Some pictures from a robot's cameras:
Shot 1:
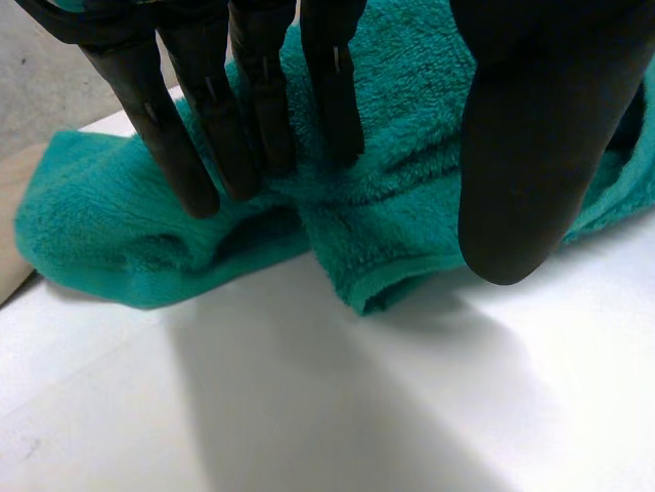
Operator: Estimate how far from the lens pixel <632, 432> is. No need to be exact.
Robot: Somewhere near 0.12 m.
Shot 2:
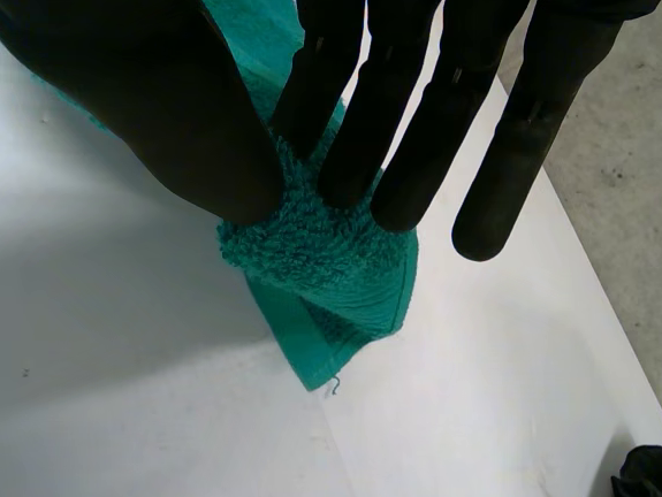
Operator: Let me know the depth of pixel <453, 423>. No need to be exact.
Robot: 0.25 m or so.
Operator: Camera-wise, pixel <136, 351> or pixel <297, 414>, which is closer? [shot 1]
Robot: The closer one is pixel <297, 414>.
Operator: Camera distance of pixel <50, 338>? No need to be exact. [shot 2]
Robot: Maybe 0.13 m.
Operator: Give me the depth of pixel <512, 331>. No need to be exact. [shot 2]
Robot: It's 0.35 m away.
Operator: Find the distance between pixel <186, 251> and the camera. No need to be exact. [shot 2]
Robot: Looks like 0.18 m.
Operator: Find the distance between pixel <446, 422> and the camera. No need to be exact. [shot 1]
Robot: 0.12 m or so.
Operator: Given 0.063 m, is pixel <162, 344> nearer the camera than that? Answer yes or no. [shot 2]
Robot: no
